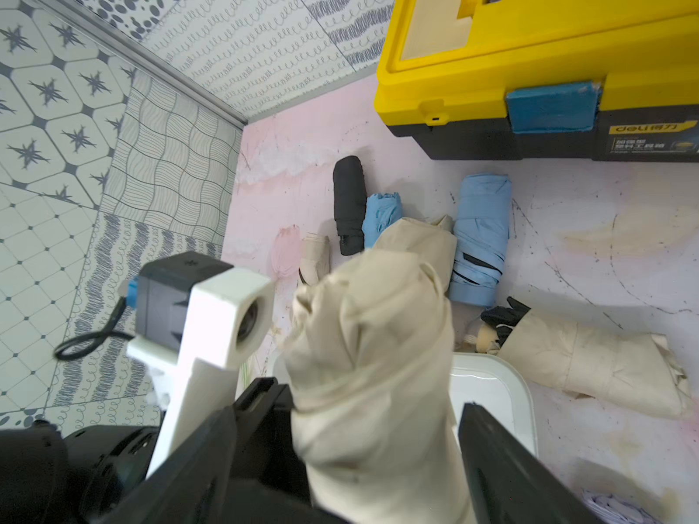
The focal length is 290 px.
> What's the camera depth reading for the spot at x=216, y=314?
~10.6cm.
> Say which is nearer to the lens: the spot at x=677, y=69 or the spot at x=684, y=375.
The spot at x=677, y=69.
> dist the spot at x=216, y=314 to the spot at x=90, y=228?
~67.3cm.
